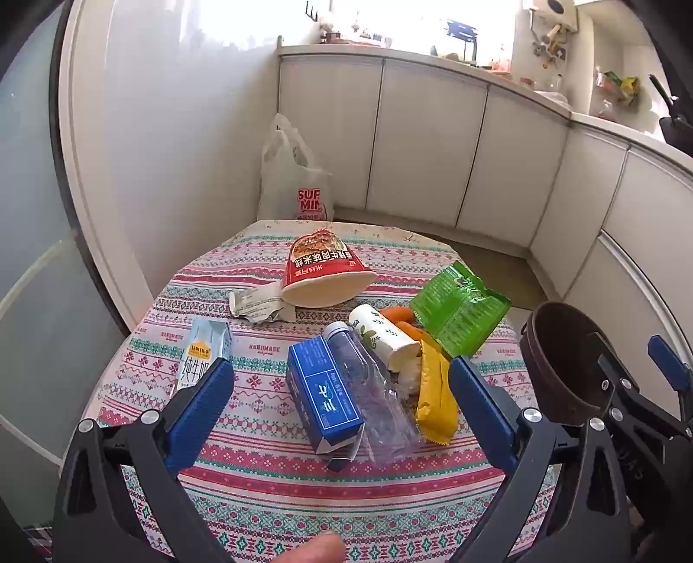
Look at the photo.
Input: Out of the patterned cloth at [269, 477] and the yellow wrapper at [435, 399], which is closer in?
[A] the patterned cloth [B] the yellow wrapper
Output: [A] the patterned cloth
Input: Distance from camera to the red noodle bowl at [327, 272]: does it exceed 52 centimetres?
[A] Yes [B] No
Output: [B] No
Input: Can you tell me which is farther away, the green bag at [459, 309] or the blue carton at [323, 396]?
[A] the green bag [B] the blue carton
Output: [A] the green bag
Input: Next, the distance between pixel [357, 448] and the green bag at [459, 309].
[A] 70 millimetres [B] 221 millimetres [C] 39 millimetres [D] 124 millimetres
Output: [B] 221 millimetres
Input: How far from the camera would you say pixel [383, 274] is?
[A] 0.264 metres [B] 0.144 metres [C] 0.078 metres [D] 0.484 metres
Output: [D] 0.484 metres
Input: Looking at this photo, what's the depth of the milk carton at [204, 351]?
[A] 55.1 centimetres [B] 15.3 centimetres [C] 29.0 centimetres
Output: [C] 29.0 centimetres
